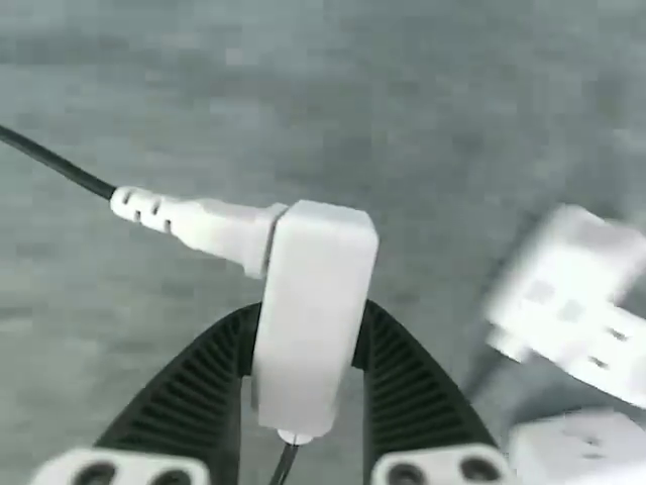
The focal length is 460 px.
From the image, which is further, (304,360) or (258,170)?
(258,170)

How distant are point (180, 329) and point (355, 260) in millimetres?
98

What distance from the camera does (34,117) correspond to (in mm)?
155

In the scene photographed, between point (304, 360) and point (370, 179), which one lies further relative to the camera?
point (370, 179)

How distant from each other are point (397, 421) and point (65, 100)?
0.145m

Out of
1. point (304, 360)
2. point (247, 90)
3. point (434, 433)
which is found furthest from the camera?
point (247, 90)

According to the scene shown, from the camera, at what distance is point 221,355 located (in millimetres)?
104

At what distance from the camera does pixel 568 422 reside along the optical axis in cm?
18.4

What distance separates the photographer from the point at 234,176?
164 millimetres

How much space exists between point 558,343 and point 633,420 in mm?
75

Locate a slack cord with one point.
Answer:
[56,163]

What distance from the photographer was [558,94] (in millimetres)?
165

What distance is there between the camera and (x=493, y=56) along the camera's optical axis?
0.161 meters

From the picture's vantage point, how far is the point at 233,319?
0.115m

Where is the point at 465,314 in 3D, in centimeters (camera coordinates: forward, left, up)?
(18.0, -5.8, -3.0)

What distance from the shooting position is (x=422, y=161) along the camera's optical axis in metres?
0.167

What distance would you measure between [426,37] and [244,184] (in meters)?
0.081

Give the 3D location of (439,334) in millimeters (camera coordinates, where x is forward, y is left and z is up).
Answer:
(182, -48, -38)

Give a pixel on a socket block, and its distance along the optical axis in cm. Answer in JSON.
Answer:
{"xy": [314, 274], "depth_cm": 10.5}
